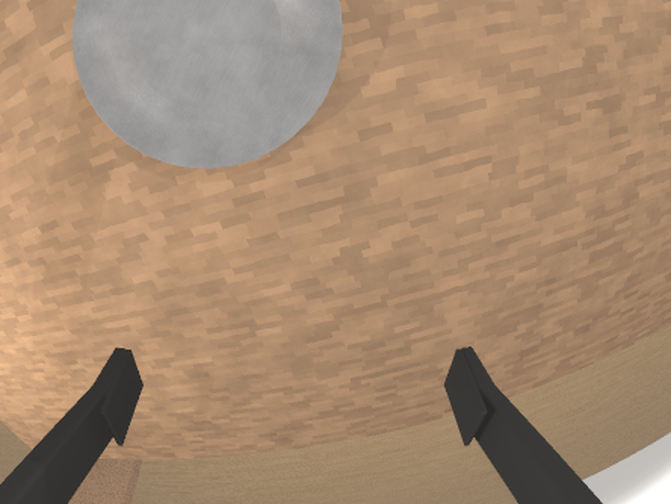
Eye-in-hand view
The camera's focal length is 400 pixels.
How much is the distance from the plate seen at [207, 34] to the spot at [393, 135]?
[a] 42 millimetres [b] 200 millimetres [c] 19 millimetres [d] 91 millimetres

[b] 200 millimetres

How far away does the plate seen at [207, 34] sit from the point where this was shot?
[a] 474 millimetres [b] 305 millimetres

[b] 305 millimetres

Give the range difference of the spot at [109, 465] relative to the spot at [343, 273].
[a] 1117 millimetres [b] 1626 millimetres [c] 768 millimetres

[a] 1117 millimetres

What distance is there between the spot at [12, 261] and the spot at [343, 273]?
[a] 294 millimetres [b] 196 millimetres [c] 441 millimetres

[c] 441 millimetres

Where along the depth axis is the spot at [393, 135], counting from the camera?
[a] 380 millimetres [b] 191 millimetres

[a] 380 millimetres

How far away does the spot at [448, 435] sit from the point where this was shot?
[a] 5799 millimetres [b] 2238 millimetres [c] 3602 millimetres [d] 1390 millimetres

[b] 2238 millimetres

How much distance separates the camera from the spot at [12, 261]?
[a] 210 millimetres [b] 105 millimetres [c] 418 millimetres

[c] 418 millimetres

